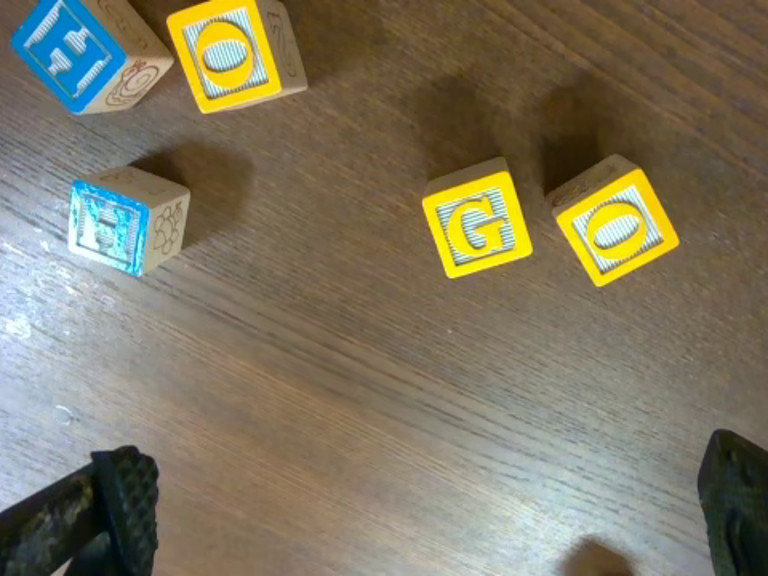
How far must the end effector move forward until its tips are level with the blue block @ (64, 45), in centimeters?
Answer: 11.4 centimeters
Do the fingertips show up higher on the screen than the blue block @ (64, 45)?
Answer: Nope
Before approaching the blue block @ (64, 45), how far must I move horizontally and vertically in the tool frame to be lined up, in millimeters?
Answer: 112 millimeters left, then 70 millimeters up
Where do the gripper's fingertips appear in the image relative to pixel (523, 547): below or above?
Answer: Above
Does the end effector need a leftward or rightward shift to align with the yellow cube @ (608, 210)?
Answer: Right
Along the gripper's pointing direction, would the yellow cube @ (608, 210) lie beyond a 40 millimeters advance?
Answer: Yep
